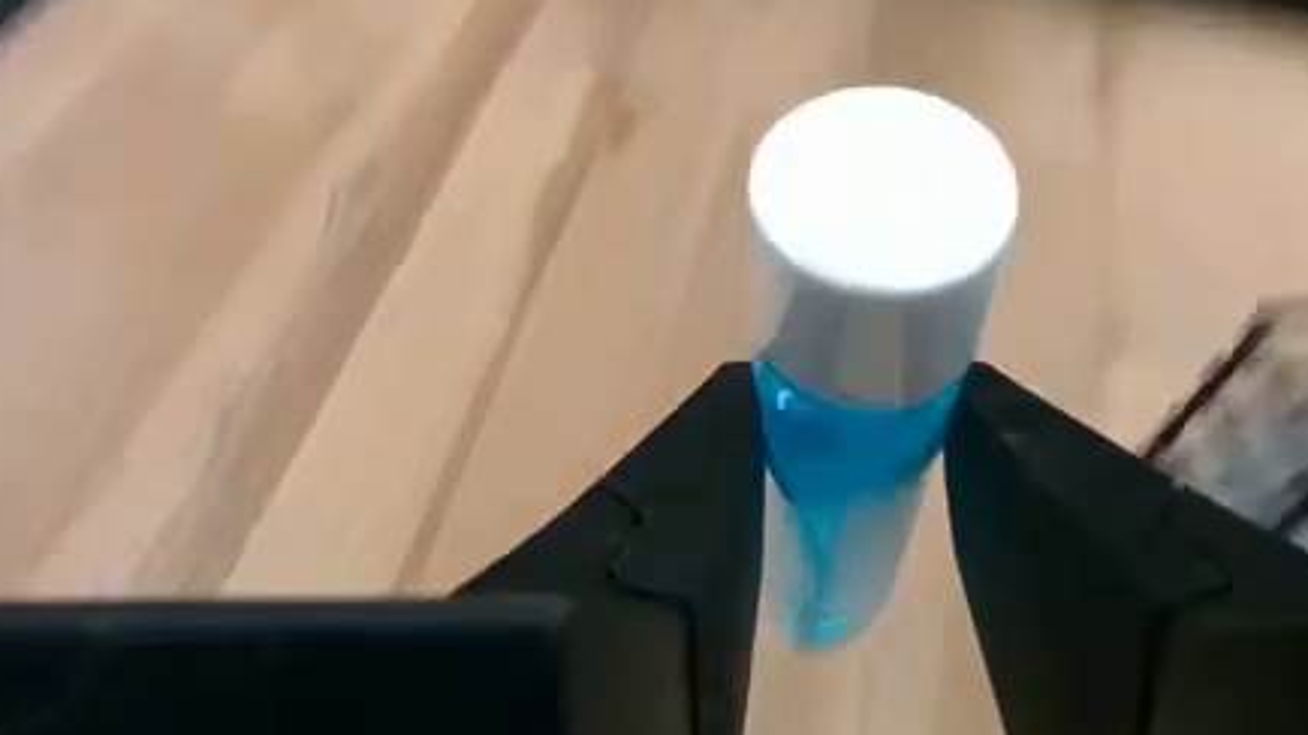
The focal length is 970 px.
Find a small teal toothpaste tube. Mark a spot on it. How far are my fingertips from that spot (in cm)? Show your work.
Where the fingertips would meet: at (849, 398), depth ≈ 10.9 cm
Small teal toothpaste tube: at (881, 170), depth ≈ 7.9 cm
Ahead = object depth − fingertip depth = 7.9 − 10.9 = -3.0 cm
Right of the fingertips ≈ 0.0 cm
Down from the fingertips ≈ -2.4 cm
Straight-line distance = √(ahead² + right² + down²) = √((-3.0)² + 0.0² + (-2.4)²) = 3.8 cm
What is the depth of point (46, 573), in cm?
24.8
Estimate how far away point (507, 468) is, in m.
0.277
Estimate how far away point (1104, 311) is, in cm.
33.3
